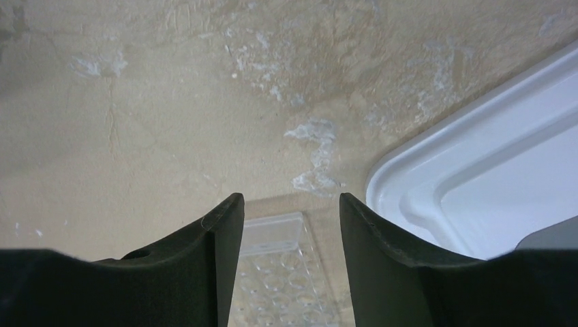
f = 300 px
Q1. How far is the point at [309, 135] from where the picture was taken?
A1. 195 millimetres.

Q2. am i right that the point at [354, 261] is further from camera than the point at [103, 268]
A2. Yes.

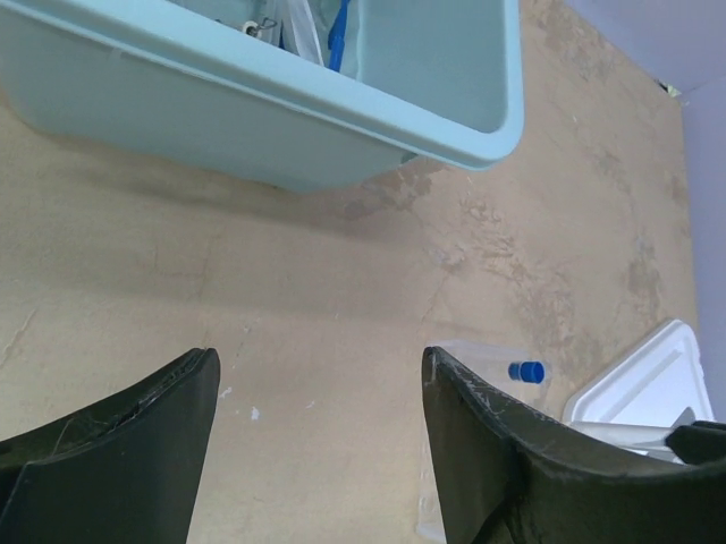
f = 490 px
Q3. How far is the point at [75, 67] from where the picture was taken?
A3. 159 millimetres.

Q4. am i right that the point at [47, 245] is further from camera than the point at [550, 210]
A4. No.

